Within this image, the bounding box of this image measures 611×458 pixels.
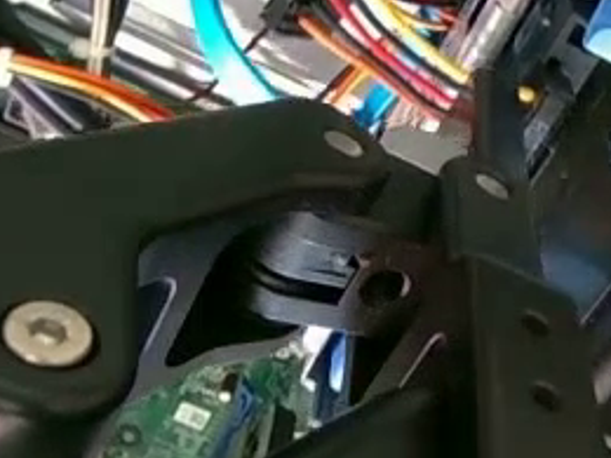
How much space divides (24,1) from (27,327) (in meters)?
0.28

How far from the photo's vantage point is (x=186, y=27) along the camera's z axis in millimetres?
333

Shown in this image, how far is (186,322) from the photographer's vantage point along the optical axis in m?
0.10

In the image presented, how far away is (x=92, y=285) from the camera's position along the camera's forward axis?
78 millimetres

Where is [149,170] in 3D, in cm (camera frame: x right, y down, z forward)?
(-1.5, -0.6, 9.3)

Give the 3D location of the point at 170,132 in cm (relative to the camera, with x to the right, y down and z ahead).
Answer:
(-1.3, -1.0, 9.9)

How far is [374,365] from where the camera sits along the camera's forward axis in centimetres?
11.2

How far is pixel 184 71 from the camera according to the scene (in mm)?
338

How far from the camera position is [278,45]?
1.072 ft

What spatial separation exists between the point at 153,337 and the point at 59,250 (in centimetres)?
1.8

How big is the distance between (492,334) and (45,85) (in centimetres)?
19.9

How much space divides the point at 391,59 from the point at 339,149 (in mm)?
61

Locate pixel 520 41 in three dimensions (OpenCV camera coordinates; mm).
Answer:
(39, -35, 166)

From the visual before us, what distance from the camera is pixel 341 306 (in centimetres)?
11.0

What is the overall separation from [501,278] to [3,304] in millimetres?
47

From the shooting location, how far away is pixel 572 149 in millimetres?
158

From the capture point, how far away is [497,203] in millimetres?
112
